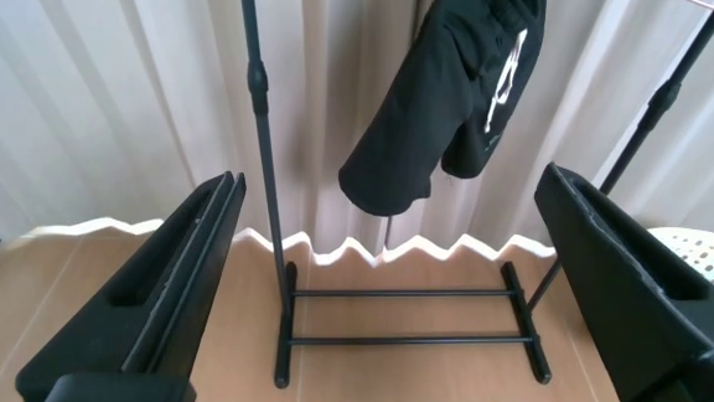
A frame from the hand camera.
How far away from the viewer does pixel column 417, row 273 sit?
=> 1.45 m.
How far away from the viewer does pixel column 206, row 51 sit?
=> 0.97 m.
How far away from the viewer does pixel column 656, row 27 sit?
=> 0.92 m.
